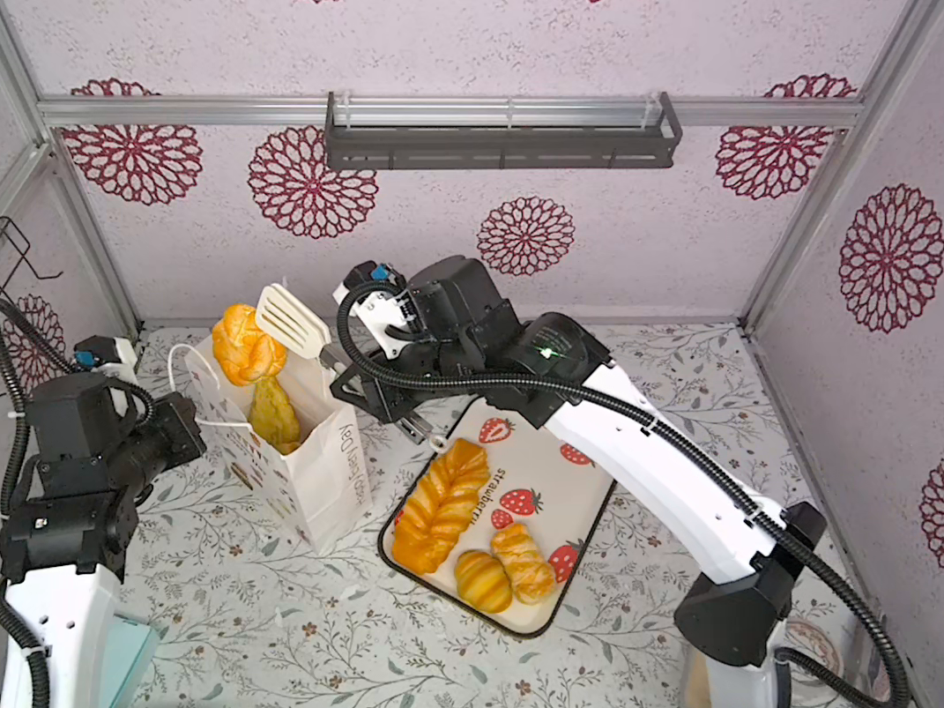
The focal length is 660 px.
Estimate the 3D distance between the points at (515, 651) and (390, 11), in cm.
85.4
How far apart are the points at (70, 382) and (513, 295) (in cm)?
87.6
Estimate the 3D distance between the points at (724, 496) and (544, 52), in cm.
68.7
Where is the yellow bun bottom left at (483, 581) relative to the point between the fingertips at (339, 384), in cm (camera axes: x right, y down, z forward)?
17.3, 26.2, 16.7
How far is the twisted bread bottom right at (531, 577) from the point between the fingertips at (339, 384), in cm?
39.3
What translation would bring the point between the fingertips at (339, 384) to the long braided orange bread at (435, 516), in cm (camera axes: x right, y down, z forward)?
11.2, 19.1, 24.7
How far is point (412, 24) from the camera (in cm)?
87.0
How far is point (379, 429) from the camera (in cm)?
108.7
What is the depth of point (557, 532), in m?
0.95
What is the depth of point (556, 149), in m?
0.90
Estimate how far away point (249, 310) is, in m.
0.72
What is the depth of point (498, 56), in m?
0.91
